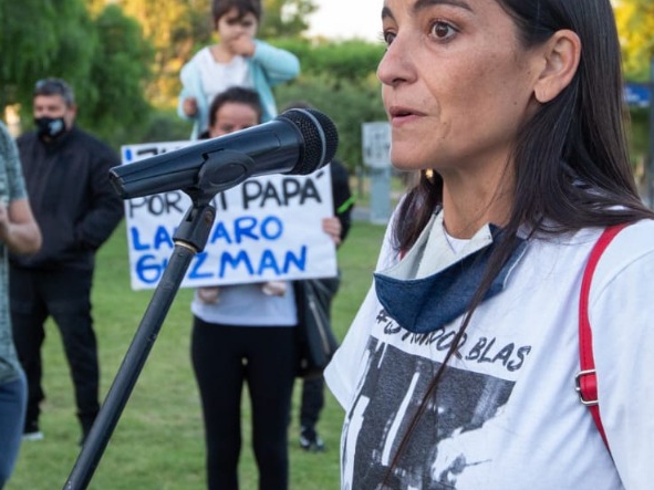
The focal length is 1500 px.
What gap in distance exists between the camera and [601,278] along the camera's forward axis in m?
1.72

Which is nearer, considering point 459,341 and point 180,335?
point 459,341

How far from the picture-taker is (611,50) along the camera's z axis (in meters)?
1.91

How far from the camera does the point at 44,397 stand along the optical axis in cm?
1083

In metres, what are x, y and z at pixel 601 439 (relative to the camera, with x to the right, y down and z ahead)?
(0.31, 0.22, 1.72)

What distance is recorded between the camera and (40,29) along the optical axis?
3028 cm

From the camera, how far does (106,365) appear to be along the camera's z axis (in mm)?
12684

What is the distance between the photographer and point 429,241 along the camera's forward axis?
2077 millimetres

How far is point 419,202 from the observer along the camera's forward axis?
7.23ft

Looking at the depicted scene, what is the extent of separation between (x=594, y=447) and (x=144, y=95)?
40.6 metres

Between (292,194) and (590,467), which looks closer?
(590,467)

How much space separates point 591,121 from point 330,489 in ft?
21.3

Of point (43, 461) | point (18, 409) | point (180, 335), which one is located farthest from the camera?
point (180, 335)

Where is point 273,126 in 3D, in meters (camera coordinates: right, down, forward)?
(-0.08, -0.17, 2.19)

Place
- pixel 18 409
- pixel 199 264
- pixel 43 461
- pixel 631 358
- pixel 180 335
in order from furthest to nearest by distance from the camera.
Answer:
pixel 180 335 → pixel 43 461 → pixel 199 264 → pixel 18 409 → pixel 631 358

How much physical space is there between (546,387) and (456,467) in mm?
148

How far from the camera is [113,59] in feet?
130

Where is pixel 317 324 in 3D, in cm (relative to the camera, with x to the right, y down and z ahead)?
(-4, 32, 609)

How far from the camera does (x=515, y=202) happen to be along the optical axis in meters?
1.85

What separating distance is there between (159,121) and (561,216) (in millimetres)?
59907

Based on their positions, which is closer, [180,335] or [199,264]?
[199,264]

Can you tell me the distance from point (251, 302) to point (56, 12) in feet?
88.8

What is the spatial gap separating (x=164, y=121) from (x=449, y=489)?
198ft
